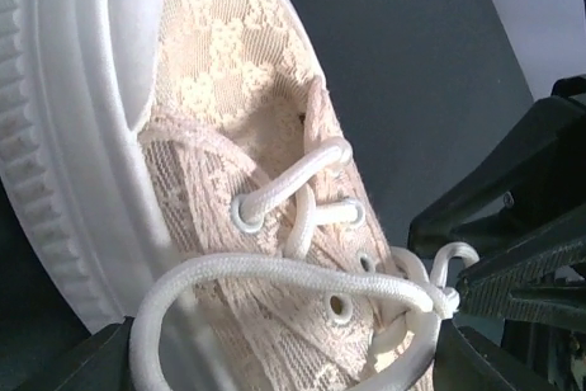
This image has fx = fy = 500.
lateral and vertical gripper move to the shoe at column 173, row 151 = 2.3 cm left, 3.3 cm up.
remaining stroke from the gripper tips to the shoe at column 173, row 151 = 2.0 cm.
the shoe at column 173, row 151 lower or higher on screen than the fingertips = Higher.
